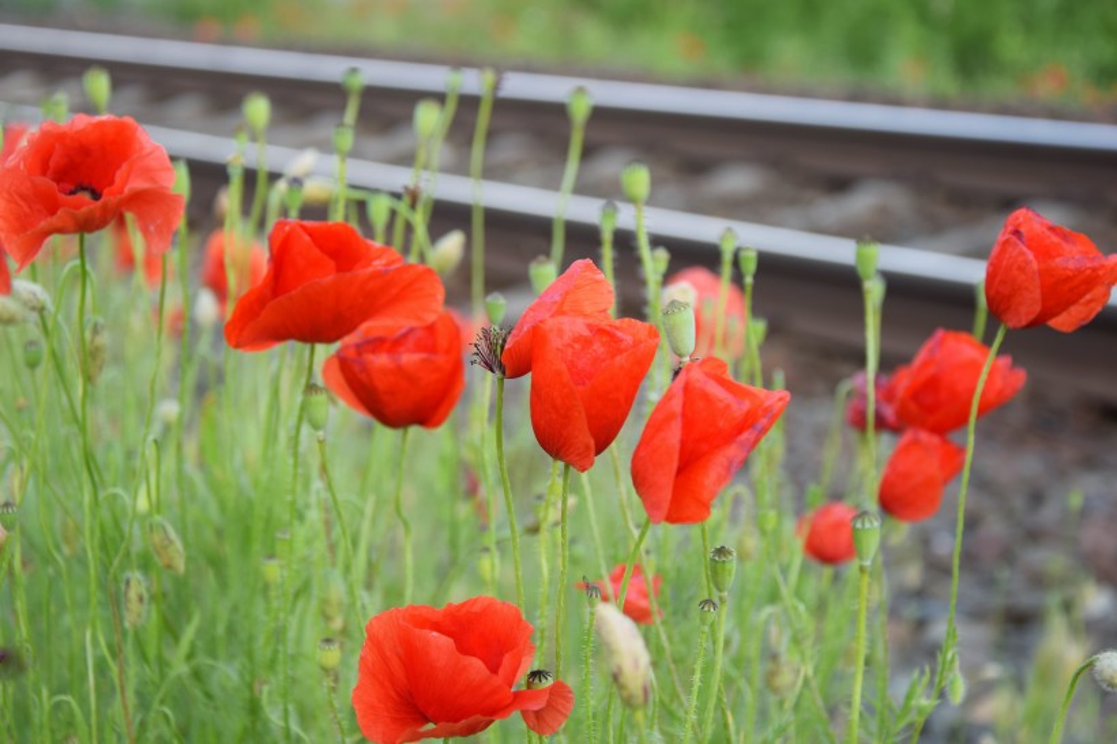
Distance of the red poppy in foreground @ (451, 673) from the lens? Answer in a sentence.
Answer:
It's 63.6 cm away.
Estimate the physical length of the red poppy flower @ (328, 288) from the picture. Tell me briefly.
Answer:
Probably 6.4 cm.
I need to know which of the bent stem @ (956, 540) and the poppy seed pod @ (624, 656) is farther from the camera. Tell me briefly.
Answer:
The bent stem, by depth.
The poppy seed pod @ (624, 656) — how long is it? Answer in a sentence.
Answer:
I make the poppy seed pod @ (624, 656) about 3.0 cm.
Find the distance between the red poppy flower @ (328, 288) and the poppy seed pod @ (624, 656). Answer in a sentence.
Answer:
It comes to 17.0 cm.
